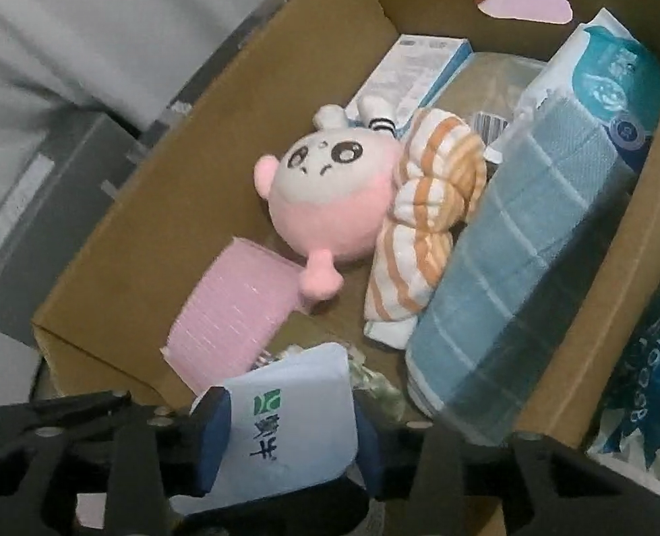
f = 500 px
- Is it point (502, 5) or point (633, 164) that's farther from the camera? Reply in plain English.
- The farther one is point (502, 5).
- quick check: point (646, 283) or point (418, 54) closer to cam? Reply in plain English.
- Point (646, 283).
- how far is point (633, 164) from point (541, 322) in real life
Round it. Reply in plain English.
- Close to 0.10m.
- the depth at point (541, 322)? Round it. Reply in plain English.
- 0.23m, roughly.
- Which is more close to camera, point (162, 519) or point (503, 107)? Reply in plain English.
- That would be point (162, 519).
